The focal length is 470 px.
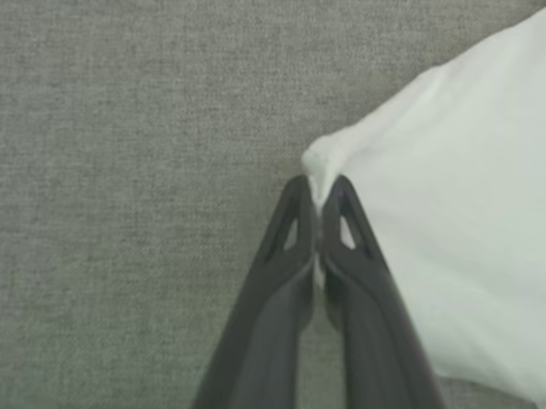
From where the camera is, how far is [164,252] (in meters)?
0.130

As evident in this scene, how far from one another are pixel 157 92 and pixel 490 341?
0.385ft

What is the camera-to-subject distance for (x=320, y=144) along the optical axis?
0.435 ft

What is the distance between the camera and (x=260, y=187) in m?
0.133

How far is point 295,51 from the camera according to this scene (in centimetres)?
13.9

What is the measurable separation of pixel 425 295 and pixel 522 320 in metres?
0.030

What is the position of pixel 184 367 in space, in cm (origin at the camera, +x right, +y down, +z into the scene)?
(-2.3, 4.2, 12.6)

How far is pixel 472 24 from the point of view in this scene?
0.144m

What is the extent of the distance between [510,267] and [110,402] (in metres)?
0.114

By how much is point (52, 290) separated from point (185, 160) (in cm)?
4.8

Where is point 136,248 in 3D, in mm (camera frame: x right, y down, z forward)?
(-37, 11, 130)

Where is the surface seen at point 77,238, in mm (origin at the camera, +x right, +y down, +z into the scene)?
(-52, 9, 130)

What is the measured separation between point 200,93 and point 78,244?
2.09 inches

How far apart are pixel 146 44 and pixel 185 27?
1.3cm

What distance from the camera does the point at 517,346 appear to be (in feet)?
0.428

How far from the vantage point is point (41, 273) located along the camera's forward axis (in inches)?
5.06

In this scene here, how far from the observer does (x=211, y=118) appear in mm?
135

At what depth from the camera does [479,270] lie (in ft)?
0.434
